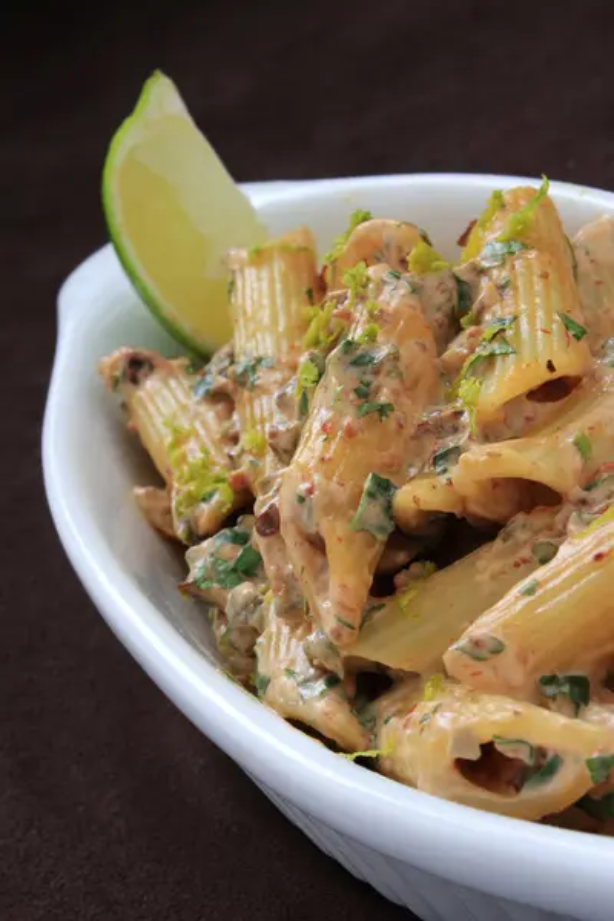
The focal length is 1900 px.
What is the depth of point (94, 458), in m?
0.27
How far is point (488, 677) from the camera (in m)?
0.21
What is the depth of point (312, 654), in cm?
22.3
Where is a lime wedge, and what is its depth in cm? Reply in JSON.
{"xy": [174, 217], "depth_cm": 29.6}
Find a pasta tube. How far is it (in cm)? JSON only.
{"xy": [356, 450], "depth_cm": 22.6}
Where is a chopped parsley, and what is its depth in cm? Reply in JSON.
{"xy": [229, 570], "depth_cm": 24.4}
